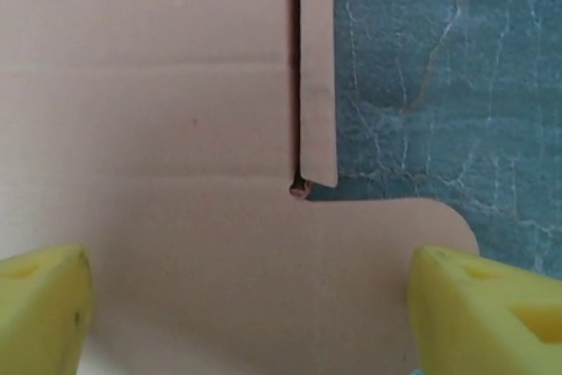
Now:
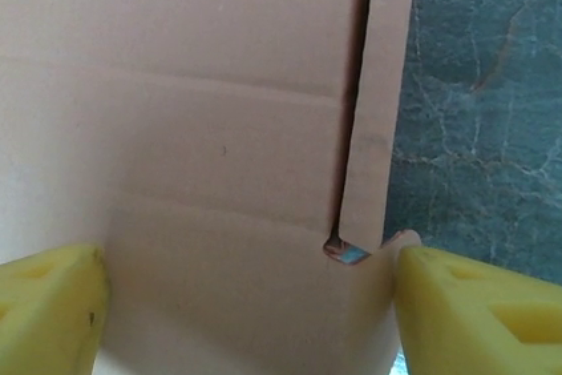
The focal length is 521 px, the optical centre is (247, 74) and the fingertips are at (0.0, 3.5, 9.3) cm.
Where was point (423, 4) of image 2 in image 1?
[358, 41]
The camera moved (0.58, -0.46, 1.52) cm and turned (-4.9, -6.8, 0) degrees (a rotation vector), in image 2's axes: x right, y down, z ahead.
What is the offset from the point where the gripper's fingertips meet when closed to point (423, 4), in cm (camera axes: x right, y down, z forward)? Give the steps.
In image 1: (358, 41)
Lens distortion: small
Corrected for the turn = (358, 41) rotated by (4.9, 6.8, 0) degrees = (426, -6)
Disparity in y = -6 − 4 = -10 px
Pixels from centre = -6 − 74 = -80 px
Depth = (focal length × move down − pixels from centre × move ahead) ÷ disparity = (521 × (-0.46) − (-80) × 1.52) ÷ (-10) = (-239.66 − (-121.6)) ÷ (-10) = -118.06 ÷ (-10) = 11.8 cm
Right of the camera = (x − centre x) × depth ÷ focal length = (423 − 247) × 11.8 ÷ 521 = 4.0 cm
Down from the camera = (y − centre y) × depth ÷ focal length = (4 − 74) × 11.8 ÷ 521 = -1.6 cm
Offset = (right, down, depth) − fingertips = (4.0, -1.6, 11.8) − (0.0, 3.5, 9.3) = (4.0, -5.1, 2.5) cm
Between the fingers? no
